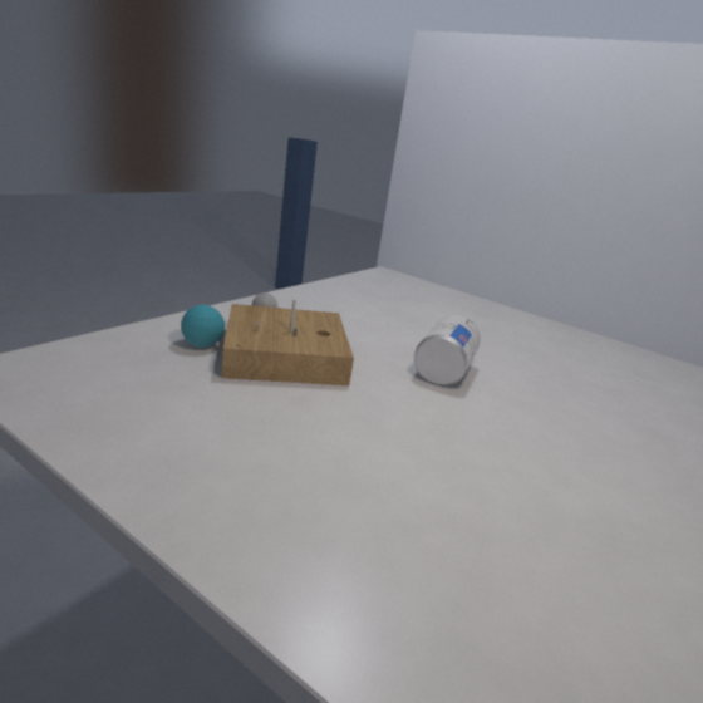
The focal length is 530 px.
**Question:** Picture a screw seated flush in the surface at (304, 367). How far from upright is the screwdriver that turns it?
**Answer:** About 90°

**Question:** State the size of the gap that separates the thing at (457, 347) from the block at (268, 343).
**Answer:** About 9.1cm

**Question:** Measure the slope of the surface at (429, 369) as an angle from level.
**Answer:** About 89°

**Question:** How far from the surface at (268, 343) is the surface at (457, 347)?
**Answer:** About 24.8cm

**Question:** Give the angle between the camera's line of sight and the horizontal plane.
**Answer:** About 23°

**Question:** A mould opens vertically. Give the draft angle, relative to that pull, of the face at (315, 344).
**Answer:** About 90°

